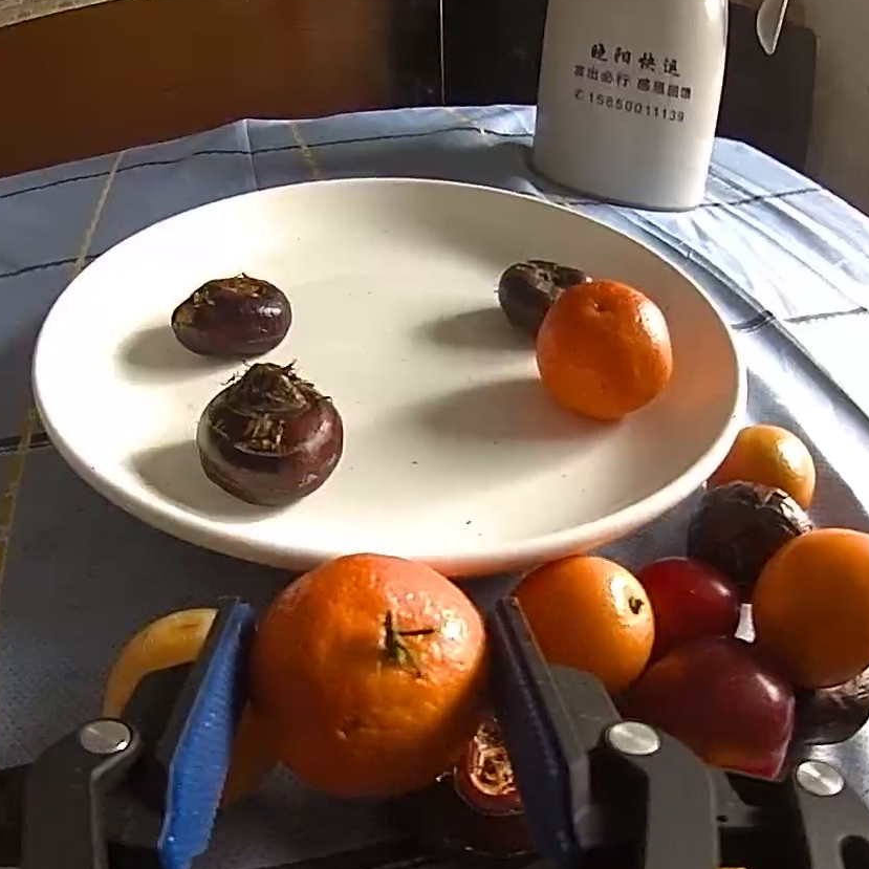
[request] Suppose something hits the big orange @ (367, 658) on the side opposite the small dark fruit @ (233, 318). Does the big orange @ (367, 658) move right or left in the image?
Options: left | right
[reply] left
[request] Which fits the blank to make this true, closer to or farther from: 'the big orange @ (367, 658) is ___ the camera than the small dark fruit @ (233, 318)'?
Options: closer to | farther from
[reply] closer to
[request] Which side of the big orange @ (367, 658) needs a block so the small dark fruit @ (233, 318) can't slide sideways into it, right or left, from the camera's view?
Options: right | left
[reply] left
[request] Trimming the picture strip by strip from its bottom, does the small dark fruit @ (233, 318) survive longer than the big orange @ (367, 658)?
Options: no | yes
[reply] yes
[request] Does the big orange @ (367, 658) fall short of being as close to the camera as the small dark fruit @ (233, 318)?
Options: yes | no
[reply] no
